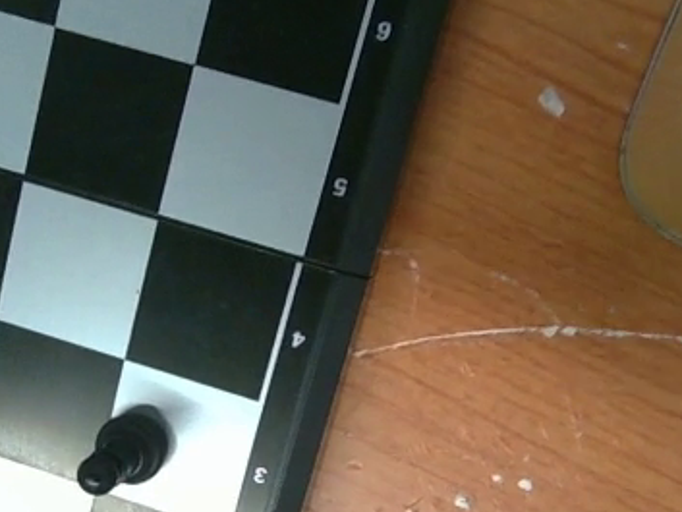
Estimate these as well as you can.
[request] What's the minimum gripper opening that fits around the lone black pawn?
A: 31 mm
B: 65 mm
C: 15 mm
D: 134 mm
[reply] C
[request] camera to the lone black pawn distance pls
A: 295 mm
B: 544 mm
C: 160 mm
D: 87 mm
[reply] C
